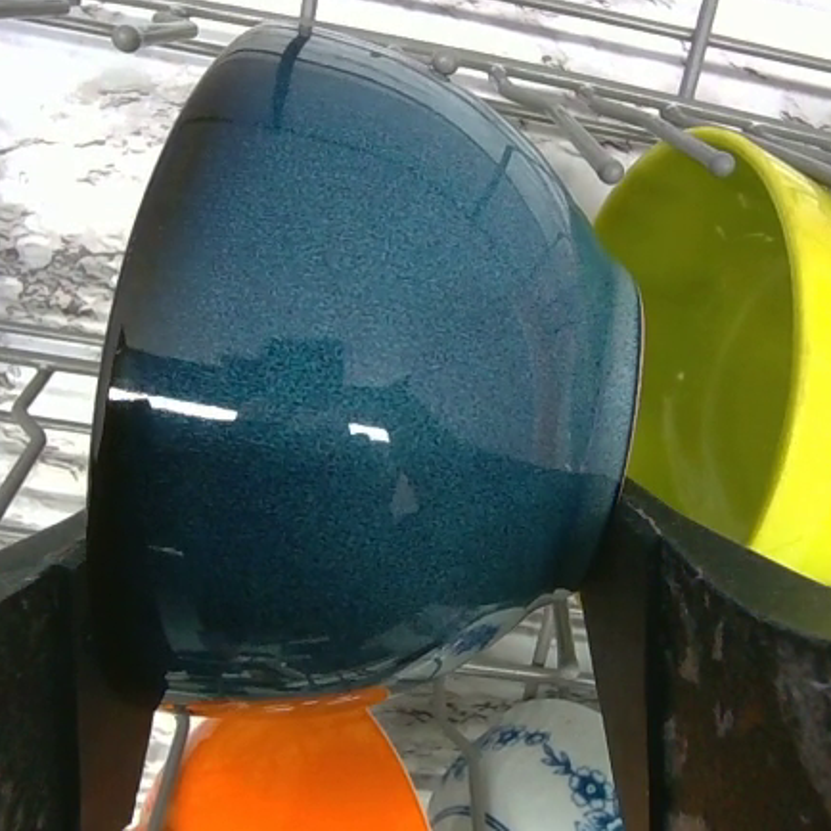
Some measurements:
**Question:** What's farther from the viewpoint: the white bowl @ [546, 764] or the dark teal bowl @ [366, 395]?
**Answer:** white bowl

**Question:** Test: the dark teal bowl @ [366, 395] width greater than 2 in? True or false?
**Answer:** True

